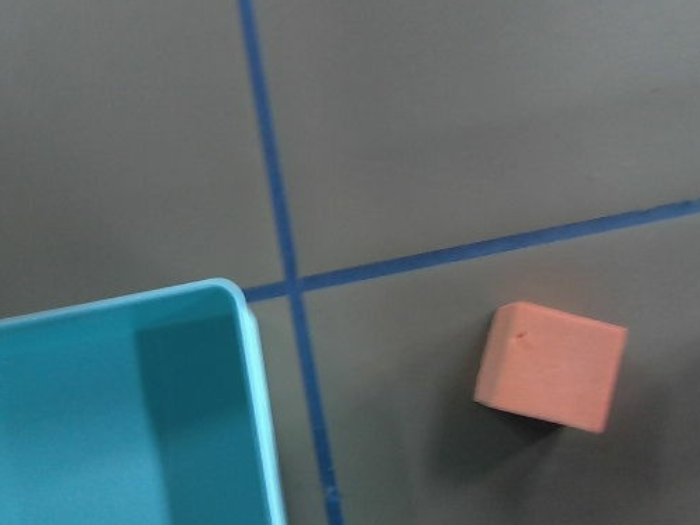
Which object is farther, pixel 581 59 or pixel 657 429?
pixel 581 59

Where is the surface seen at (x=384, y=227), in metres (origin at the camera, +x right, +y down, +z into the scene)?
(0.023, -0.023, 0.439)

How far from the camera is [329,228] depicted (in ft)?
1.44

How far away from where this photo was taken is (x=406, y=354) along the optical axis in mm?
429

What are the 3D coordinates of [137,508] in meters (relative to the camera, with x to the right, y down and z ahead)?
(-0.138, 0.161, 0.414)

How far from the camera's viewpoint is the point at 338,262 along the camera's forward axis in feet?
1.43

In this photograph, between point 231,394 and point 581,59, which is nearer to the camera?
point 231,394

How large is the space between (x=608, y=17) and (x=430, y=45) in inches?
4.80

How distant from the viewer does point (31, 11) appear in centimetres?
45.6

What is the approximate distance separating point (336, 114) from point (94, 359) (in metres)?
0.23

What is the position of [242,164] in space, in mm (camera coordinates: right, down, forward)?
(-73, -66, 444)

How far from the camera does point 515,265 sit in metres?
0.44

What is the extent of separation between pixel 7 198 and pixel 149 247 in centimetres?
10.4

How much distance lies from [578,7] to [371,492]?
1.162 feet

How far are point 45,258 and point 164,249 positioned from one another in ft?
0.27

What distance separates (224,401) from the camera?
0.42m

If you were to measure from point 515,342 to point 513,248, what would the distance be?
0.09m

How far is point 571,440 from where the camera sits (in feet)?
1.38

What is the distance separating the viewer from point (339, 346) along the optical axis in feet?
1.41

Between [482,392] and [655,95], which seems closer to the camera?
[482,392]

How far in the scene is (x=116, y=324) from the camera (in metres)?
0.39
